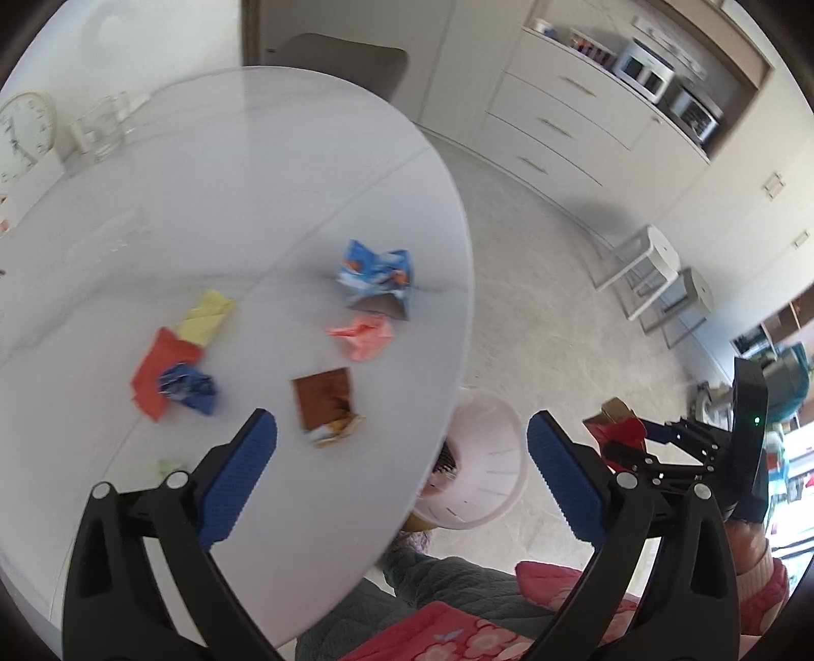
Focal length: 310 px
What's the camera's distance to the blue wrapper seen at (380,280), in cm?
The blue wrapper seen at (380,280) lies at roughly 27.4 cm from the camera.
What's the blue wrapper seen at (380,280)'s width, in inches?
The blue wrapper seen at (380,280) is roughly 2.7 in across.
